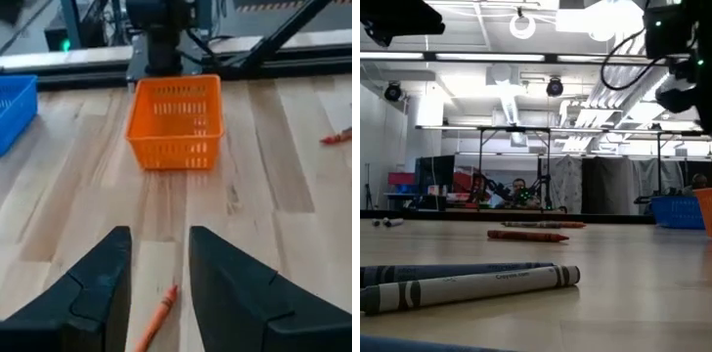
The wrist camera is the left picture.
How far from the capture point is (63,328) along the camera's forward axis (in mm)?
35

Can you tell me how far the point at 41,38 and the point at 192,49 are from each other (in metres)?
3.019

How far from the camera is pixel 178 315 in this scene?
12.97 inches

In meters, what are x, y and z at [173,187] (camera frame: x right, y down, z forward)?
(-0.005, 0.013, 0.458)

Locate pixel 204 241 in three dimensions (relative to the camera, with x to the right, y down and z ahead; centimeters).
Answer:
(0.7, 1.6, 9.4)

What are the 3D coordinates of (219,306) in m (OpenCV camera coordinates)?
(0.008, 0.026, 0.079)

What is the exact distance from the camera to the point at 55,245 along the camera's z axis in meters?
0.394

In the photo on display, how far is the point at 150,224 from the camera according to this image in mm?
413

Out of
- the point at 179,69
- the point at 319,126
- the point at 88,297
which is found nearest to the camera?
the point at 88,297

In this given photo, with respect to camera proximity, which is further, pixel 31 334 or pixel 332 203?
pixel 332 203

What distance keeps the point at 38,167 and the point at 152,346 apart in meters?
0.297

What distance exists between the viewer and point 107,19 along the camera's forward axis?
2.296 meters

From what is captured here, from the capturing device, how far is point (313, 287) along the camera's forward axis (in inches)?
13.64

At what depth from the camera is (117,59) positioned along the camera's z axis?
73.9 cm

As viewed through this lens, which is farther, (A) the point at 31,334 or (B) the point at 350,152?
(B) the point at 350,152

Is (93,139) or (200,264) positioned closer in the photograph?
(200,264)

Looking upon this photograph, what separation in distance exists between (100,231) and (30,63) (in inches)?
19.62

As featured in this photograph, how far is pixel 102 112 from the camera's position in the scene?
1.986 feet

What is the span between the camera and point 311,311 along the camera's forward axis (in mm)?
64

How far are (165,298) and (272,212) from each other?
15.3 centimetres

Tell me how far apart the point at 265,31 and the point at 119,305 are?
10.284 feet

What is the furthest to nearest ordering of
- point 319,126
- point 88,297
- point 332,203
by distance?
point 319,126
point 332,203
point 88,297

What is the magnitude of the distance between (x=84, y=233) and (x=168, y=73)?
1.112ft
